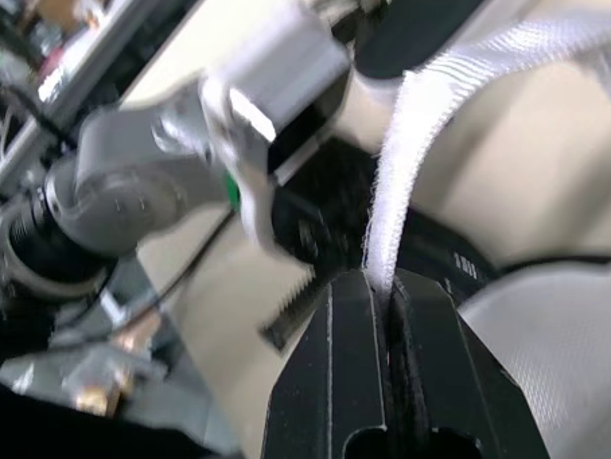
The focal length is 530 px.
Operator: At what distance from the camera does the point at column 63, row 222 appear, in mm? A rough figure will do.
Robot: 278
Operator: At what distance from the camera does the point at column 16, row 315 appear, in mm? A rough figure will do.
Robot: 313
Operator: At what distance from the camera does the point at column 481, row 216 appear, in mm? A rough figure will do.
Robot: 241
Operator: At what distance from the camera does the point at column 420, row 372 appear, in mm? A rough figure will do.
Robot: 64
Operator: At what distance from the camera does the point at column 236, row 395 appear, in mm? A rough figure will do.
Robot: 288
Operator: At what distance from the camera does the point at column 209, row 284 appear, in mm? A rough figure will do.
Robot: 362
